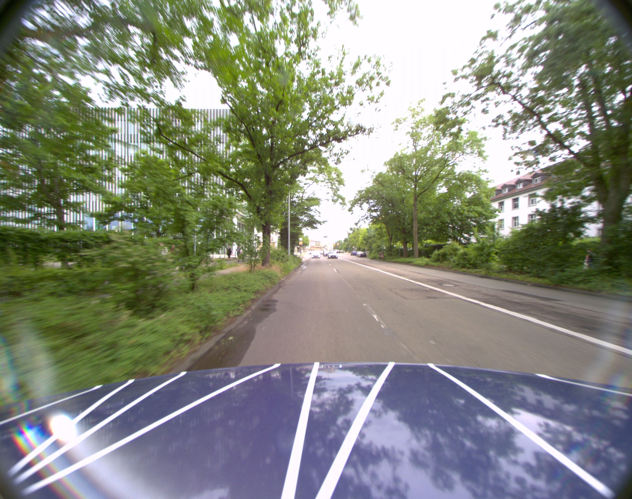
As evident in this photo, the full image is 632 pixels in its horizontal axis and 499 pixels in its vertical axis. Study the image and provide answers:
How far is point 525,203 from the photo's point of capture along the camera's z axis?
36.7 m

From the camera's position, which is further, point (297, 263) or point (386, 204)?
point (386, 204)

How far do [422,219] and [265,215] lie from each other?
24.5 meters

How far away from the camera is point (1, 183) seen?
2.55m

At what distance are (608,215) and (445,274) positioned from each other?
708 cm

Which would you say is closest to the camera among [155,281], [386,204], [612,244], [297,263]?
[155,281]

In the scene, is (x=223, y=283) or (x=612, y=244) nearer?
(x=223, y=283)

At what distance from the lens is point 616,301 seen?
7.65m

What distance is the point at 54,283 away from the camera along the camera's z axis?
20.5ft

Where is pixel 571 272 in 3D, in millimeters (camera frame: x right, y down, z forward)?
(11585, 943, 10098)

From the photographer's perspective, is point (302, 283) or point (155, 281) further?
point (302, 283)

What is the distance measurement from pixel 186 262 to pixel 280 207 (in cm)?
738

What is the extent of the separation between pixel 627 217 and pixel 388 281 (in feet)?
28.6

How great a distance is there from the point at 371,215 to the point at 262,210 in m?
25.5

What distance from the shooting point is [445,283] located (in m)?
10.1

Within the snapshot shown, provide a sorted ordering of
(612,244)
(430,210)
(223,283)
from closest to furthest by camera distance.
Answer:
(223,283) → (612,244) → (430,210)

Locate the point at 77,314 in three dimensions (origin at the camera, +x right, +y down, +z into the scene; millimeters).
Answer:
(-3726, 970, 3445)

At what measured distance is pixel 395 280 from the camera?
11.0m

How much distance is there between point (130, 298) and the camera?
3.83 m

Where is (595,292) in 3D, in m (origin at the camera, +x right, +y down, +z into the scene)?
(10.47, 1.51, 8.36)

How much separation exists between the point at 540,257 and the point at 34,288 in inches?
750

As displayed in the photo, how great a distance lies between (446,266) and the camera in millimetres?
18688

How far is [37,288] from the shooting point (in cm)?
557
